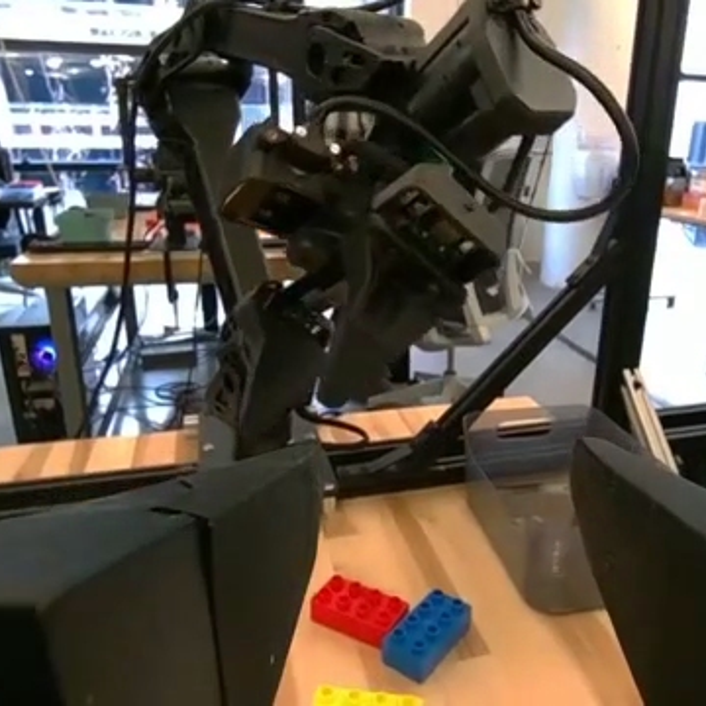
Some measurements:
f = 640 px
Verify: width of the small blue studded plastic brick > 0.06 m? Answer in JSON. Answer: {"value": false}
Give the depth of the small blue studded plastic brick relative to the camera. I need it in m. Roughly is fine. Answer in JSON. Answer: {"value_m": 0.43}
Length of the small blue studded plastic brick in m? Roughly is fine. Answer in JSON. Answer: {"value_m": 0.07}
